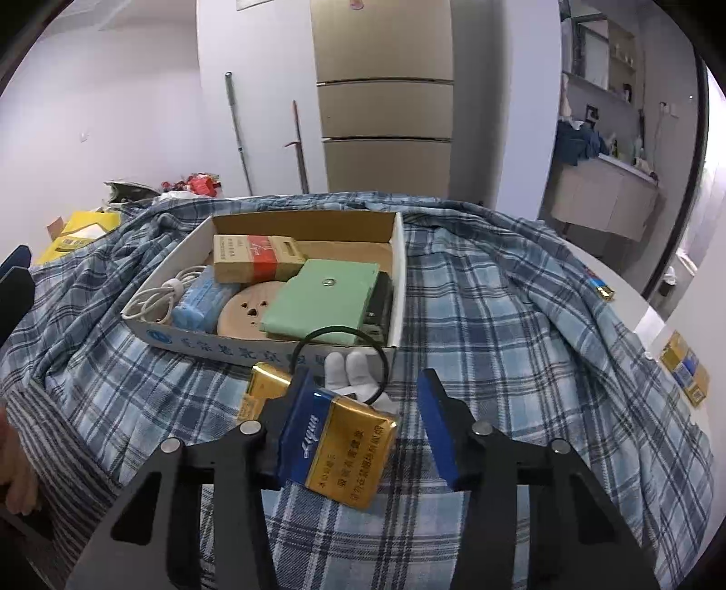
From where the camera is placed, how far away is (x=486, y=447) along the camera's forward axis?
6.5cm

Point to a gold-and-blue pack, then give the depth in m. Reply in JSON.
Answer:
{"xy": [344, 449], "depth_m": 0.122}

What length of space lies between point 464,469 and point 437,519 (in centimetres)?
9.3

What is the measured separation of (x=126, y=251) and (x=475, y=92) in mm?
1639

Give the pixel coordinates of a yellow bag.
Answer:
[78, 233]

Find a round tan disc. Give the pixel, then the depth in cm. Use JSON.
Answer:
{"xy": [246, 312], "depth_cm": 21.6}

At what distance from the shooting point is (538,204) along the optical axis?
1.09 meters

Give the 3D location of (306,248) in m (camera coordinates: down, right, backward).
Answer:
(-0.062, -0.064, -0.311)

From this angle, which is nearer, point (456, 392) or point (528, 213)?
point (456, 392)

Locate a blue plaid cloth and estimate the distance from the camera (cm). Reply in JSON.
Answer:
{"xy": [499, 317], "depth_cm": 22.5}

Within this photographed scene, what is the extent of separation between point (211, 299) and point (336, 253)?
14.3cm

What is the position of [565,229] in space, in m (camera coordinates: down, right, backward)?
(-0.501, 1.388, -1.489)

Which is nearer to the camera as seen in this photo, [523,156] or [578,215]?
[523,156]

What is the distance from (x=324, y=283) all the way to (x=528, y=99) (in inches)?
48.15

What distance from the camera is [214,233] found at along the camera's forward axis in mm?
320

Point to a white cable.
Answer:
[155, 301]

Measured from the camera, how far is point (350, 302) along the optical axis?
0.20 metres

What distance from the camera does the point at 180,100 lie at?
193.0 centimetres

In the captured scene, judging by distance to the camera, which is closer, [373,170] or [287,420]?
[287,420]

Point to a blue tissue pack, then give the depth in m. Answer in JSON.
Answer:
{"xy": [199, 303], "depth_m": 0.214}

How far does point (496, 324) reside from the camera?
0.722ft

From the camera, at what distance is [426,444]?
15.2 centimetres

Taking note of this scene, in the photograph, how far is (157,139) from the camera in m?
1.96
